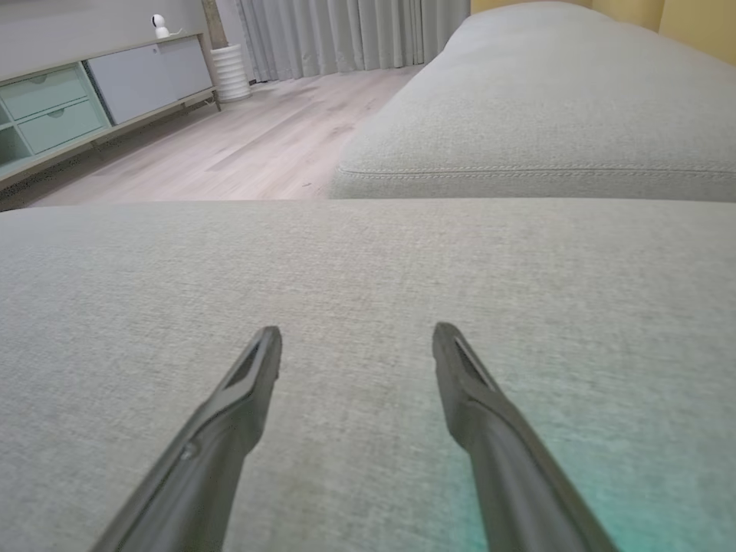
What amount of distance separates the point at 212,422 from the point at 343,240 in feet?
0.497

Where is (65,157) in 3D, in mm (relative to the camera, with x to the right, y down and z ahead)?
(-1631, -643, 1985)

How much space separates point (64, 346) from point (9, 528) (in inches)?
3.26

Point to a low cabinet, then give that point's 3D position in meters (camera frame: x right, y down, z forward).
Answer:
(14, 116), at (-1.525, -0.695, 1.563)

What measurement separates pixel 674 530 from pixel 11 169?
7.412ft

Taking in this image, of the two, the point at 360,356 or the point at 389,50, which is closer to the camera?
the point at 360,356

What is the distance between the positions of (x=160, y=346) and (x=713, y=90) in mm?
589

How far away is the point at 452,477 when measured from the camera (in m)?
0.093

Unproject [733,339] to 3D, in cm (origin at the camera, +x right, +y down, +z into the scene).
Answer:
(11.8, 2.0, 12.2)

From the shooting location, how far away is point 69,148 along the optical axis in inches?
70.39

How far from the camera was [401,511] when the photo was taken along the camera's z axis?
0.287ft

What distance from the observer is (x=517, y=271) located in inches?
6.54

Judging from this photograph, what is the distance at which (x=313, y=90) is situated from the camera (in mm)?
2908

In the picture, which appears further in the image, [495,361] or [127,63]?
[127,63]

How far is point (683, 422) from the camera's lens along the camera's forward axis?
9.9 centimetres

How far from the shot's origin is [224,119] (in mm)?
2471

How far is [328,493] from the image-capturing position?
0.305 ft

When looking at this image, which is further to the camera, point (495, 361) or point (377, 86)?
point (377, 86)
